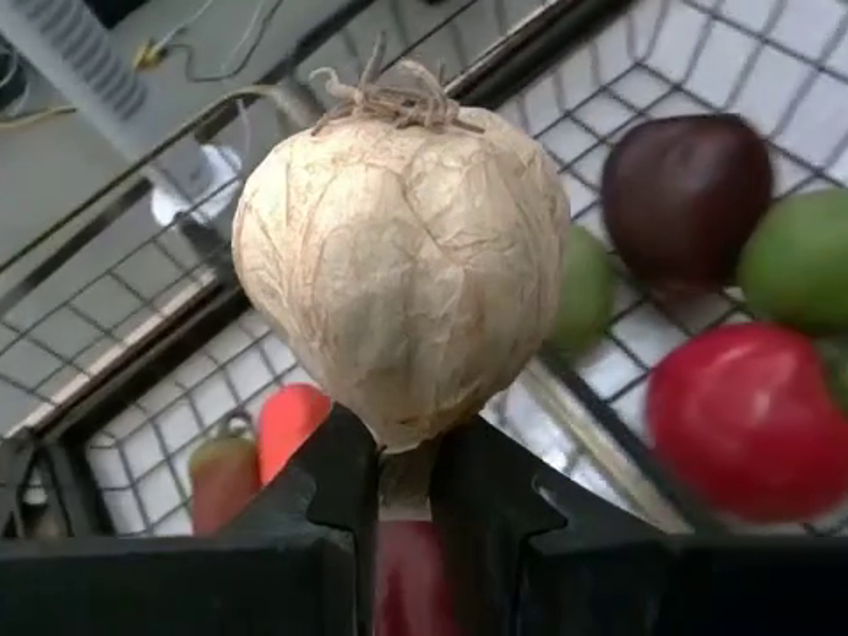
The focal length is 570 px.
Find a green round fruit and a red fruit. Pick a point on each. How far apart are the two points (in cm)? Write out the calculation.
Green round fruit: at (825, 255), depth ≈ 18.8 cm
Red fruit: at (758, 440), depth ≈ 17.9 cm
Difference across the image ≈ 6.7 cm
Depth difference = 18.8 - 17.9 = 0.9 cm
Straight-line distance = sqrt(difference across the image^2 + depth difference^2) = sqrt(6.7^2 + 0.9^2) = 6.8 cm
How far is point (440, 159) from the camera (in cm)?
7.6
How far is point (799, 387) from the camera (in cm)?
17.5
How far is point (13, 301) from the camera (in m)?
1.762
